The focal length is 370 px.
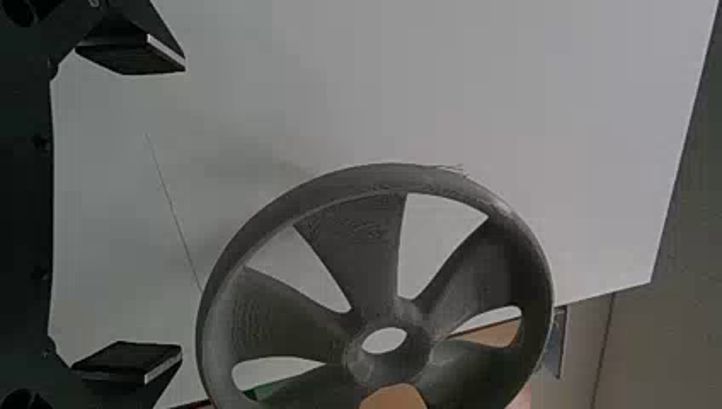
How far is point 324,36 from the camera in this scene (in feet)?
1.40

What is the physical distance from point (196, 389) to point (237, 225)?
291 mm

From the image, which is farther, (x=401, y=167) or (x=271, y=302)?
(x=271, y=302)

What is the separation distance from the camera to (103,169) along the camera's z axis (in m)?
0.43

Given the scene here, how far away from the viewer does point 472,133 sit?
513mm

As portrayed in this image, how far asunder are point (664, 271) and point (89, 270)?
2.43m

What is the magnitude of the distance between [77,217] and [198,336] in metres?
0.30

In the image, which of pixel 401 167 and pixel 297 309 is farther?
pixel 297 309

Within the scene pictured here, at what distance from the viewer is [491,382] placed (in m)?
0.34

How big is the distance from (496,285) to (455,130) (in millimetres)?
255

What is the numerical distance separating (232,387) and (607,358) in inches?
113.87

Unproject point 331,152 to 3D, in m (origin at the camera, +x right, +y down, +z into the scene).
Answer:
(-0.038, -0.071, 0.480)

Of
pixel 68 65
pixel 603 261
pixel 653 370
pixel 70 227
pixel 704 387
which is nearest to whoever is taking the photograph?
pixel 68 65

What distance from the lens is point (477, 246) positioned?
0.30 meters

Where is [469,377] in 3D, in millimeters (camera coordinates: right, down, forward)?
(104, 162, 348)

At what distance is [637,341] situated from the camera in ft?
7.08

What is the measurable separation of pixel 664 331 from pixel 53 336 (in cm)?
258.0

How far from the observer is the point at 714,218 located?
1.61 meters

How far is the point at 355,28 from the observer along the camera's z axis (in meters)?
0.43

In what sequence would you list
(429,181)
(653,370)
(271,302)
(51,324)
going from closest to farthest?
(429,181) < (271,302) < (51,324) < (653,370)

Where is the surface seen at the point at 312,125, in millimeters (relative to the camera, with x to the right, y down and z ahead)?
(-60, -103, 461)

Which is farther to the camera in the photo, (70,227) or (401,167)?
(70,227)

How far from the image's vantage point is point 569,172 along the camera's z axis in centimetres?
57.5
